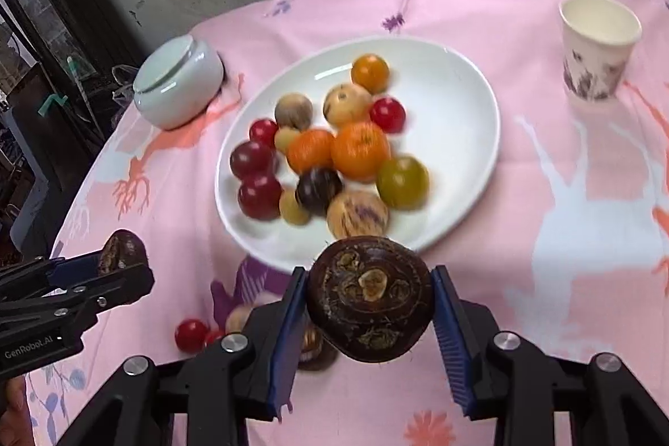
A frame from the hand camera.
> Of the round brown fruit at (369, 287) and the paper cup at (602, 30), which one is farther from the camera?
paper cup
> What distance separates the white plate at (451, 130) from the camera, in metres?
0.292
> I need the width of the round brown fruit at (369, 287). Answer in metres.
0.043
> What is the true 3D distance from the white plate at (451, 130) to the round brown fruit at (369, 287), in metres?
0.213
